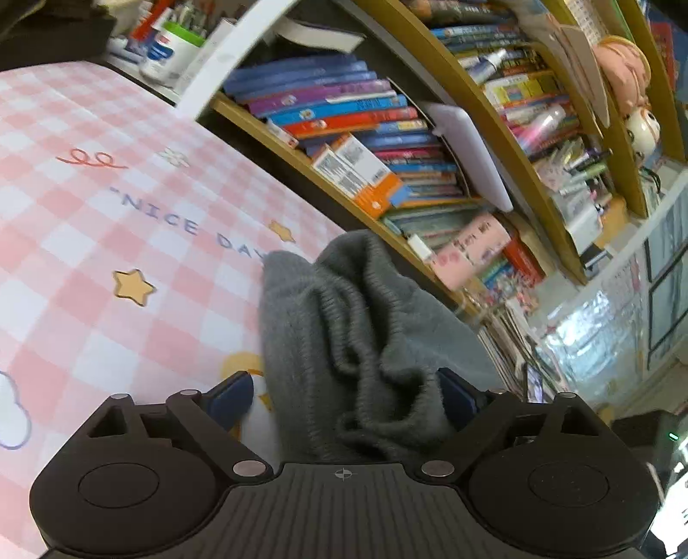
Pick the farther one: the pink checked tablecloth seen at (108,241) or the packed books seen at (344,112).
the packed books
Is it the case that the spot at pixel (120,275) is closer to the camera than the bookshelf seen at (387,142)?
yes
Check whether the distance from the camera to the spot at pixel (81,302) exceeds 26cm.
no
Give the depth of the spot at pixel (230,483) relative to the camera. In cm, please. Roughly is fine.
6cm
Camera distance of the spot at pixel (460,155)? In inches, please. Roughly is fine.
20in
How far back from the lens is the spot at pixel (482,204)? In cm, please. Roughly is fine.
61cm
